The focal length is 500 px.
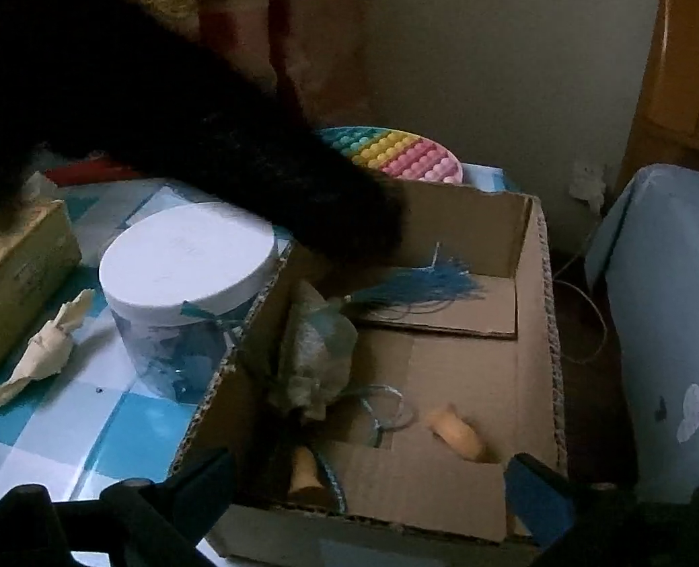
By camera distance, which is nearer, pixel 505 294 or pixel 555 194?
pixel 505 294

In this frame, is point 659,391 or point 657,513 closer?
point 657,513

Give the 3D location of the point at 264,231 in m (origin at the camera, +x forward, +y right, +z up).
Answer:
(0.259, -0.044, 0.028)

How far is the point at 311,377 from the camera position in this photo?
231mm

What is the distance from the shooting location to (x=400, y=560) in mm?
143

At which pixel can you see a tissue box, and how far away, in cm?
[14,279], 28.4 cm

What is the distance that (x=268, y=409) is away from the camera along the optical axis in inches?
9.03

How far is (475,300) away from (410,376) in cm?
7.4

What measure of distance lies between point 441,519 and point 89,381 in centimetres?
21.2

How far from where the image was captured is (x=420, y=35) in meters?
1.016

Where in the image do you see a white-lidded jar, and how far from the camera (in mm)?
(189, 272), 234 mm

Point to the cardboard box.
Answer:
(532, 353)

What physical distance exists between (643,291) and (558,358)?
744 millimetres

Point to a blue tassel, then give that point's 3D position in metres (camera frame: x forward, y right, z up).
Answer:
[424, 285], at (0.314, 0.047, -0.001)

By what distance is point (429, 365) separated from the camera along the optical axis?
0.272 m

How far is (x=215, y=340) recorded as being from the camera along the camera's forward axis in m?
0.235

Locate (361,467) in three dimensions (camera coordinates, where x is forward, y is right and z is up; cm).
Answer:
(22.0, 0.5, -8.4)

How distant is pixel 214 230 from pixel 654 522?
0.789 feet

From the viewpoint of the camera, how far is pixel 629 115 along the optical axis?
0.977m

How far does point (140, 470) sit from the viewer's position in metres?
0.220

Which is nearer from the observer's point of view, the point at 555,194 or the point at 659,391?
the point at 659,391
